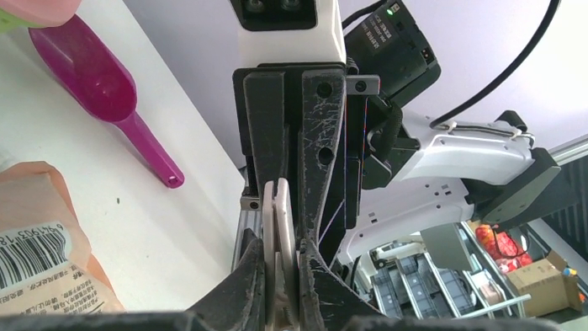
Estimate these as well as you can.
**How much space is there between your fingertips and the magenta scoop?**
12.8 inches

